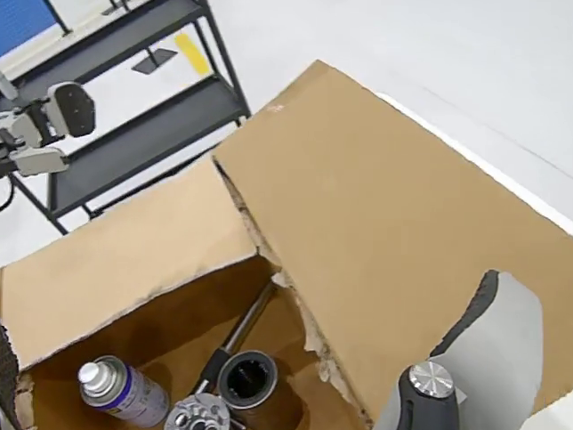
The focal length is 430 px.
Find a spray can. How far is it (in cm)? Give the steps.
Pixel: (122, 393)
Endpoints: (111, 415), (135, 369)
Span in the image = √((135 − 111)² + (415 − 369)²) = 52 px
True span ≈ 4.1 cm
Distance = focal length × true span ÷ span in the image = 430 × 4.1 ÷ 52 = 33.9 cm
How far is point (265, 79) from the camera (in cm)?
215.9
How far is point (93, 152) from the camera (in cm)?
159.2
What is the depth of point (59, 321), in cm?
33.5
